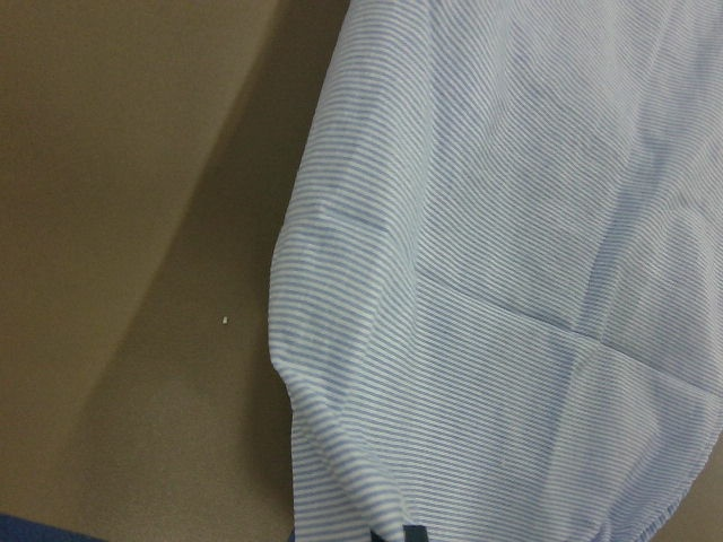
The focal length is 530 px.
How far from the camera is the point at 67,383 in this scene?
19.0 centimetres

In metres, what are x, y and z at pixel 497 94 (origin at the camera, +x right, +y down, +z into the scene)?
(0.063, -0.084, 0.244)

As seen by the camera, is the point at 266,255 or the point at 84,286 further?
the point at 266,255

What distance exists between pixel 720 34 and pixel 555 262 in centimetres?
20.0

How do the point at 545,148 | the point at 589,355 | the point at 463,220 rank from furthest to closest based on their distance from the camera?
the point at 589,355 → the point at 545,148 → the point at 463,220

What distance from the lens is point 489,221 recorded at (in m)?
0.251

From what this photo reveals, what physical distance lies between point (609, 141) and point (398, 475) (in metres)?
0.215

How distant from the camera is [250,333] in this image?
0.219 metres

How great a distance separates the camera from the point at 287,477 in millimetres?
231

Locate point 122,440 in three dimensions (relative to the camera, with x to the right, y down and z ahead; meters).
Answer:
(-0.091, 0.064, 0.200)

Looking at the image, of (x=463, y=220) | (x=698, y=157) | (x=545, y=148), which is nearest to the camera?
(x=463, y=220)

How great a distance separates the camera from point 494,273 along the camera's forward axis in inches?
10.02

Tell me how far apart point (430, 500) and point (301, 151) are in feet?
0.546

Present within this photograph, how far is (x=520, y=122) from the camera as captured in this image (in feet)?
0.846

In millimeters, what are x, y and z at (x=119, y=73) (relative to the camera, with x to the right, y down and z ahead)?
(-89, -73, 192)

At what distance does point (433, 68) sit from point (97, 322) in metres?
0.164

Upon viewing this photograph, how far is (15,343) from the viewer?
0.182 metres

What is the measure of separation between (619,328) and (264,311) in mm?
207

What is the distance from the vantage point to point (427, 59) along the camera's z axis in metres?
0.211

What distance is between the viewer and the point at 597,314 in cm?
29.7

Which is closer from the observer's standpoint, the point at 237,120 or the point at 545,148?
the point at 237,120

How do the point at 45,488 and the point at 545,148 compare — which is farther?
the point at 545,148

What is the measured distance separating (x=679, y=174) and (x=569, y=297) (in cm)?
11.4
